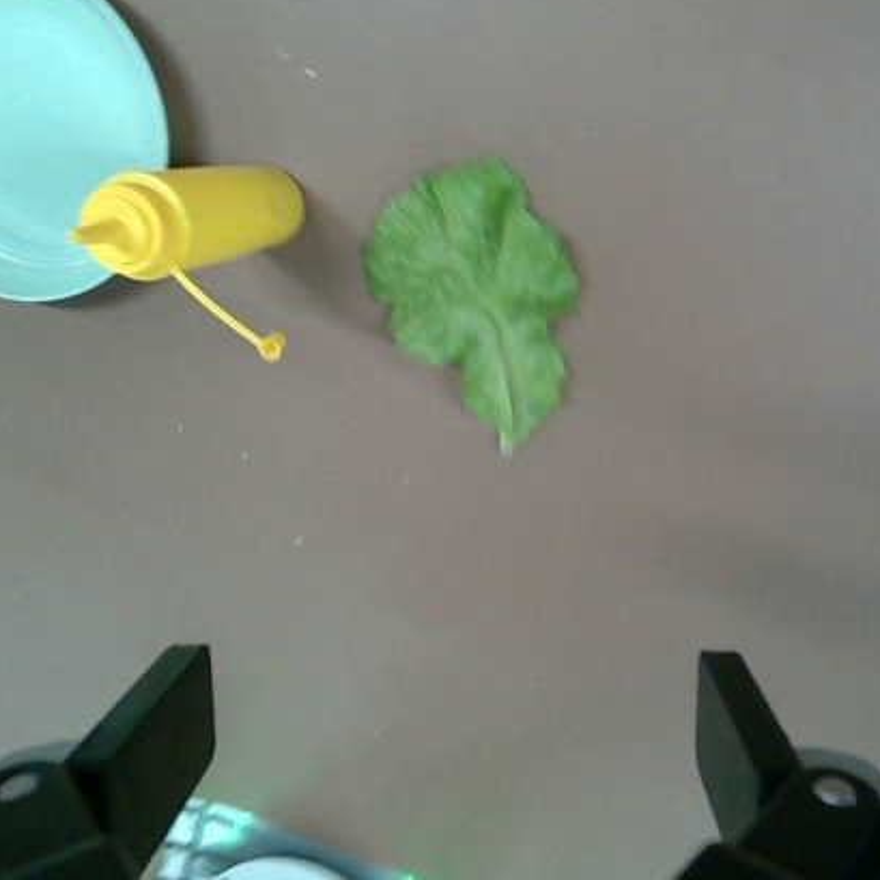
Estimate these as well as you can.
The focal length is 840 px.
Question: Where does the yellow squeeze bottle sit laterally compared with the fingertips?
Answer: 14 centimeters to the left

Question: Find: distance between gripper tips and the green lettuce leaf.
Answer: 33 centimeters

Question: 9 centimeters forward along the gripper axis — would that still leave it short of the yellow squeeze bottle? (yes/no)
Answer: yes

